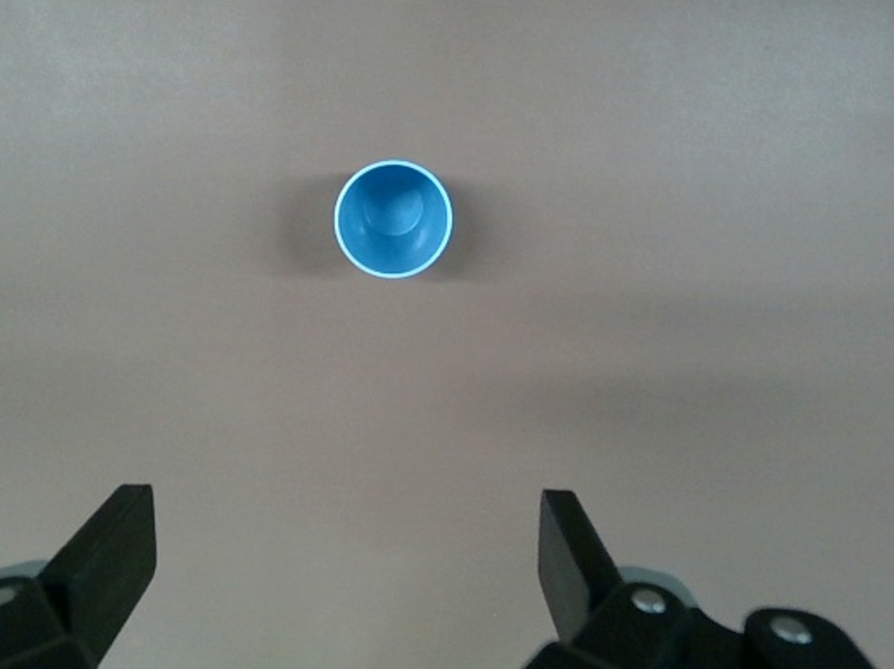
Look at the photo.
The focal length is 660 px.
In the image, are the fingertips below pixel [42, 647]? no
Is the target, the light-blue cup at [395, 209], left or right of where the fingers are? right
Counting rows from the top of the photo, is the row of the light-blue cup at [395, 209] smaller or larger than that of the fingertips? smaller
